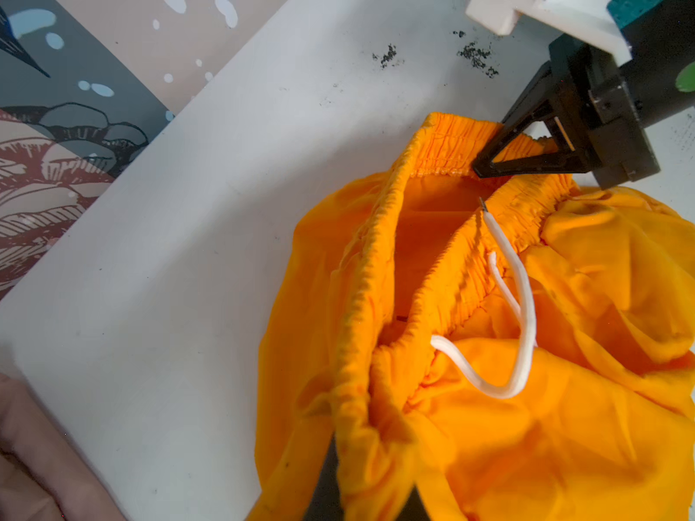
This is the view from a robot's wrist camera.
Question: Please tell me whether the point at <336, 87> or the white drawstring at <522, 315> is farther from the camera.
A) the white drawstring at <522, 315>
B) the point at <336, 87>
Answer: B)

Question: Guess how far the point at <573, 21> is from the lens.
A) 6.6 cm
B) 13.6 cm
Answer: B)

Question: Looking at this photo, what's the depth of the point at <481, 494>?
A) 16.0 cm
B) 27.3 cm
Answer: A)

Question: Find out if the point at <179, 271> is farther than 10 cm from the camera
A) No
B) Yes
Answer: B)

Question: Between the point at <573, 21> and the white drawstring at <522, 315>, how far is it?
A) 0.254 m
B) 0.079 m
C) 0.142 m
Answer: C)

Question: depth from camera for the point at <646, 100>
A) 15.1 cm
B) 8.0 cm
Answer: A)

